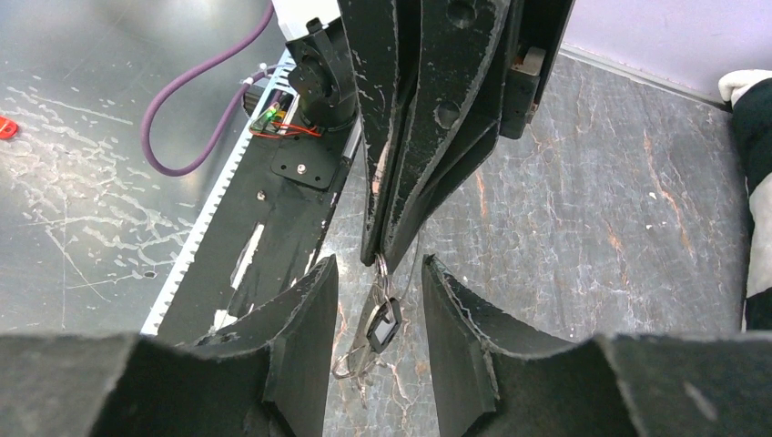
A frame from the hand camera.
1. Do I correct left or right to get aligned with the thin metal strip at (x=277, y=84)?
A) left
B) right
A
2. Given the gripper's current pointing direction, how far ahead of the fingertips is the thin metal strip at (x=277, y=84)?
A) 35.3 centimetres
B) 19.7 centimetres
A
